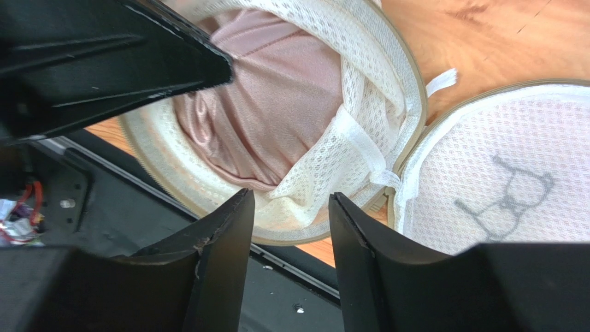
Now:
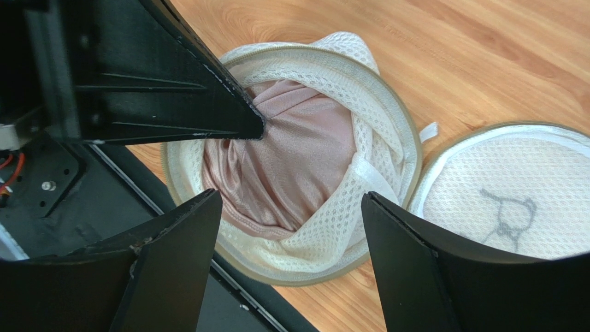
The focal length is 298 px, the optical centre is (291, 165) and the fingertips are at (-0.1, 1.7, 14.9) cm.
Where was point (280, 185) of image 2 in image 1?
[255, 136]
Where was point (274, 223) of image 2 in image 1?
[250, 176]
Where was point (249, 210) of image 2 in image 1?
[223, 162]
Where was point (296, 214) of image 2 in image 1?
[274, 166]
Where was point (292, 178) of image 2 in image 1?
[267, 129]
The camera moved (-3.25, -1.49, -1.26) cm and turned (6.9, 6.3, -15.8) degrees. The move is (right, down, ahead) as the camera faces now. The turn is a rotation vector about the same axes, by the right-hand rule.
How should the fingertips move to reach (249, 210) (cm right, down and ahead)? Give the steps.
Match in image 1: (223, 162)
Lens distortion: small
Without the rotation = (223, 162) rotated by (-6.9, -6.3, 15.8) degrees = (186, 174)
Shift in x = 186 − 249 = -63 px
Pixels from centre = 186 − 291 = -105 px
Depth = (focal length × move right − pixels from centre × move ahead) / shift = (298 × (-3.25) − (-105) × (-1.26)) / (-63) = (-968.5 − 132.3) / (-63) = -1100.8 / (-63) = 17.5 cm
Right of the camera = (x − centre x) × depth / focal length = (249 − 291) × 17.5 / 298 = -2.5 cm
Down from the camera = (y − centre y) × depth / focal length = (210 − 165) × 17.5 / 298 = 2.6 cm
From the fingertips = (right, down, depth) − fingertips = (-2.5, 2.6, 17.5) − (-0.1, 1.7, 14.9) = (-2.4, 0.9, 2.6) cm
Would closing now pinch that exact spot? no
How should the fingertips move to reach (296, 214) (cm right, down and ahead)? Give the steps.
Match in image 1: (274, 166)
Lens distortion: small
Without the rotation = (274, 166) rotated by (-6.9, -6.3, 15.8) degrees = (236, 193)
Shift in x = 236 − 296 = -60 px
Pixels from centre = 236 − 291 = -55 px
Depth = (focal length × move right − pixels from centre × move ahead) / shift = (298 × (-3.25) − (-55) × (-1.26)) / (-60) = (-968.5 − 69.3) / (-60) = -1037.8 / (-60) = 17.3 cm
Right of the camera = (x − centre x) × depth / focal length = (296 − 291) × 17.3 / 298 = 0.3 cm
Down from the camera = (y − centre y) × depth / focal length = (214 − 165) × 17.3 / 298 = 2.8 cm
From the fingertips = (right, down, depth) − fingertips = (0.3, 2.8, 17.3) − (-0.1, 1.7, 14.9) = (0.4, 1.1, 2.4) cm
Would closing now pinch that exact spot? no
